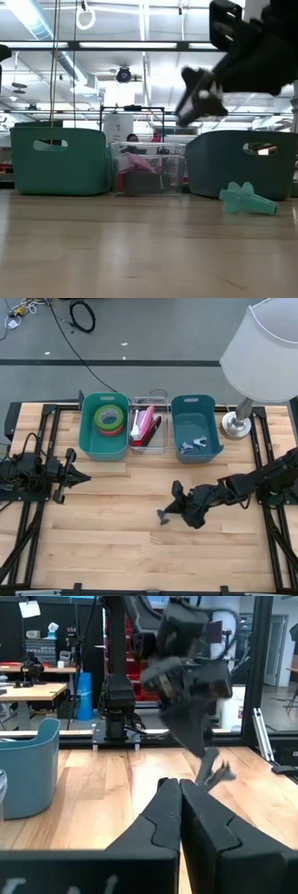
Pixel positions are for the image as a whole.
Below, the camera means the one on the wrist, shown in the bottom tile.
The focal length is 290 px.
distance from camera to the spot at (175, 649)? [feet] 1.4 ft.
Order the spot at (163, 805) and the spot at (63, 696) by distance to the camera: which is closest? The spot at (163, 805).
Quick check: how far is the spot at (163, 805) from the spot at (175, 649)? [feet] 1.3 ft.
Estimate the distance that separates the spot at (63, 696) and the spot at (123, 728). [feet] 5.7 ft.
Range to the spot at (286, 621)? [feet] 14.8 ft.
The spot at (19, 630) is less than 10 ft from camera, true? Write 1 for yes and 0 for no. 0
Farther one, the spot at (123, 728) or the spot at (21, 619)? The spot at (21, 619).
